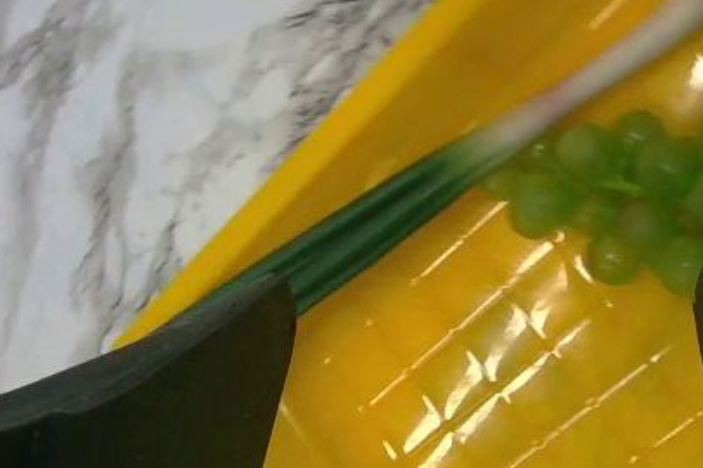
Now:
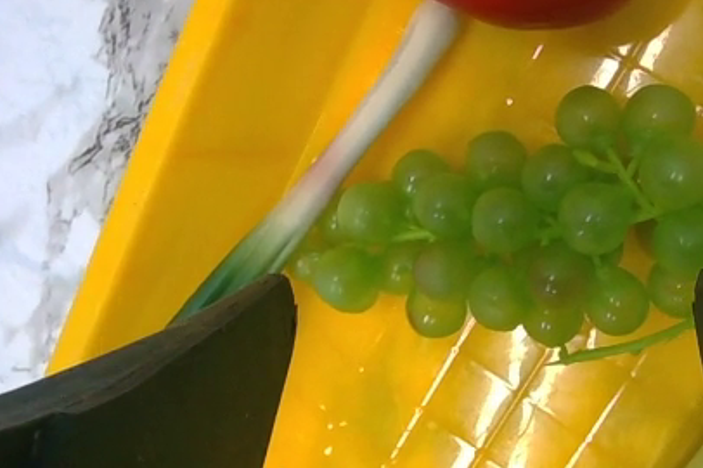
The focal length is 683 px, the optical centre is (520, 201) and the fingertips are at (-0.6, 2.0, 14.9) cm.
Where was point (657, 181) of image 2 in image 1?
out of view
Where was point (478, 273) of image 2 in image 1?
[675, 237]
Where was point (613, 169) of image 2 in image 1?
out of view
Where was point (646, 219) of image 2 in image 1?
out of view
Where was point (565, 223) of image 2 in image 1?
out of view
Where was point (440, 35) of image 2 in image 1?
[700, 14]
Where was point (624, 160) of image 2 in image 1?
out of view
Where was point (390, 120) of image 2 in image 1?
[626, 75]
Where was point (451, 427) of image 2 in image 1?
[574, 369]
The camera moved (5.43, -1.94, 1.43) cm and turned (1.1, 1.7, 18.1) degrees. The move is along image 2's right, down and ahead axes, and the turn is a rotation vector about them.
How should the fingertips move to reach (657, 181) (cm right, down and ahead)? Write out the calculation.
Same point in image 1: out of view, so can't triangulate
Depth by eye ≈ 16.3 cm
Right of the camera = (x - centre x) · depth / focal length = (657 - 520) · 16.3 / 683 = 3.3 cm
Down from the camera = (y - centre y) · depth / focal length = (181 - 201) · 16.3 / 683 = -0.5 cm
From the fingertips = (right, down, depth) - fingertips = (3.3, -0.5, 16.3) - (-0.6, 2.0, 14.9) = (3.9, -2.5, 1.4) cm
Between the fingers? no
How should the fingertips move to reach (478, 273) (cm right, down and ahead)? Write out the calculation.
Same point in image 1: (675, 237)
Lens distortion: small
Corrected for the turn = (675, 237) rotated by (-1.1, -1.7, -18.1) degrees = (660, 203)
Parallax in x = 660 - 478 = 182 px
Pixels from centre = 660 - 520 = 140 px
Depth = (focal length · move right - pixels from centre · move ahead) / parallax = (683 · 5.43 - 140 · 1.43) / 182 = (3708.69 - 200.2) / 182 = 3508.49 / 182 = 19.3 cm
Right of the camera = (x - centre x) · depth / focal length = (478 - 520) · 19.3 / 683 = -1.2 cm
Down from the camera = (y - centre y) · depth / focal length = (273 - 201) · 19.3 / 683 = 2.0 cm
From the fingertips = (right, down, depth) - fingertips = (-1.2, 2.0, 19.3) - (-0.6, 2.0, 14.9) = (-0.6, 0.0, 4.4) cm
Between the fingers? no
